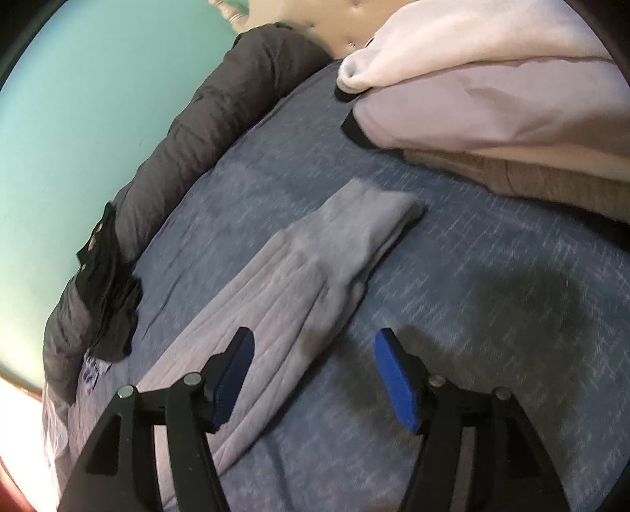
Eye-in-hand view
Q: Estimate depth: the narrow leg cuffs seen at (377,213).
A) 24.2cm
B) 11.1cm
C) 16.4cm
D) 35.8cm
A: C
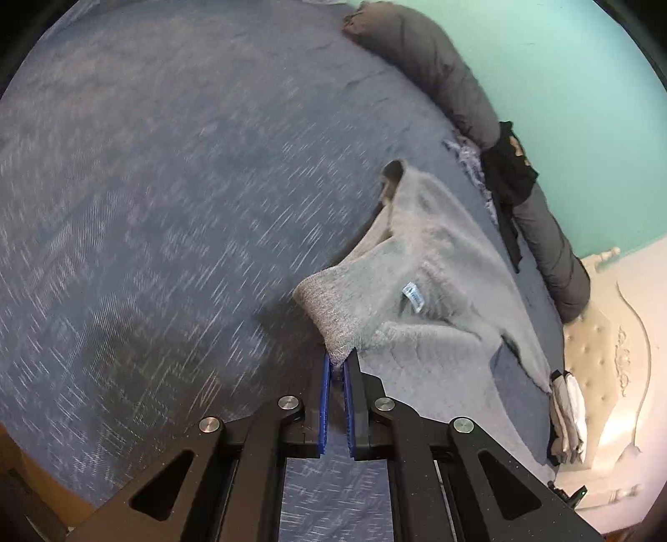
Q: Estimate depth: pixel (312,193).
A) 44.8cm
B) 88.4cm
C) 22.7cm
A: C
